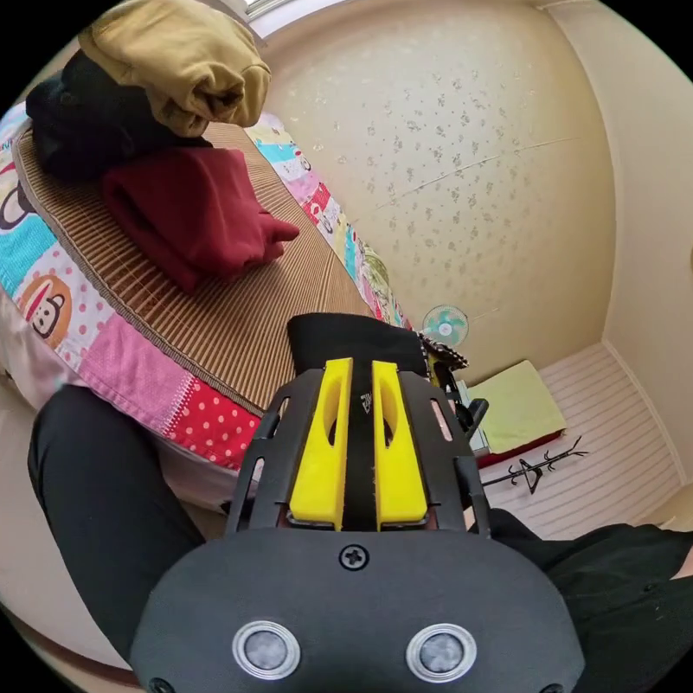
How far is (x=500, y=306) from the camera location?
8.146ft

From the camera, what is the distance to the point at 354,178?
171.3cm

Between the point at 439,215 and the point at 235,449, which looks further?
the point at 439,215

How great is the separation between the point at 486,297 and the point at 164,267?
9.215 ft

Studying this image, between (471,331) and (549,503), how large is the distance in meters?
2.460

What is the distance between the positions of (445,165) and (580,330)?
314.8 centimetres

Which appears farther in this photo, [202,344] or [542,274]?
[542,274]

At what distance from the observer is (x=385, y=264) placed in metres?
2.191

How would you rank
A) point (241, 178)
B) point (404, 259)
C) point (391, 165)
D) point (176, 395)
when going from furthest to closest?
point (404, 259)
point (391, 165)
point (241, 178)
point (176, 395)

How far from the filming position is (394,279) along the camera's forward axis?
2.300 meters

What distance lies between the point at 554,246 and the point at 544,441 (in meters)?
2.443

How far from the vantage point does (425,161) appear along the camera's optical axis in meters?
1.592

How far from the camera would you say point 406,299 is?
244.6cm

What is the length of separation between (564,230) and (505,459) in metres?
2.923

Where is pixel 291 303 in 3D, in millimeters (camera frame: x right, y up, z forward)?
(-147, 117, 648)

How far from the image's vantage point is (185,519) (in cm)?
21.7

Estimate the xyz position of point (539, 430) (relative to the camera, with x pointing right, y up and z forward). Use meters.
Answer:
(2.410, -1.007, 2.327)

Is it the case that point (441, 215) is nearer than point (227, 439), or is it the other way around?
point (227, 439)

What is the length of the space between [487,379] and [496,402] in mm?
499

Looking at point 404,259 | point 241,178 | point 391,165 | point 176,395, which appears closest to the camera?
point 176,395

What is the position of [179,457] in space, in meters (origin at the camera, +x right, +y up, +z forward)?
(-0.270, -0.168, 0.312)

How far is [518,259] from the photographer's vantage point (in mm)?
2096

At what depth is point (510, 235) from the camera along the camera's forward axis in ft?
6.356
